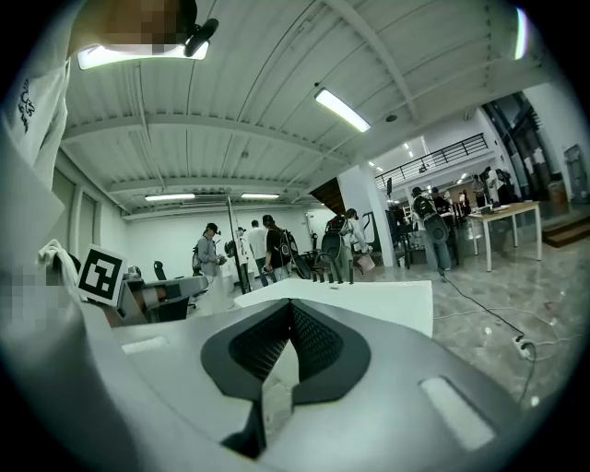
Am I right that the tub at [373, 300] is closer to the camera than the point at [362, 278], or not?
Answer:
Yes
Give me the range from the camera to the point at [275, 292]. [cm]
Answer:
132.3 cm
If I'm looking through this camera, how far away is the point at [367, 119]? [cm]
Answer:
195.3 cm
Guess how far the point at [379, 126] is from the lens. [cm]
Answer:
215.4 cm
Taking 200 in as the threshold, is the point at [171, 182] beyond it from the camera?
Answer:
No
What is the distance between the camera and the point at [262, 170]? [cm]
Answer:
317.6 cm
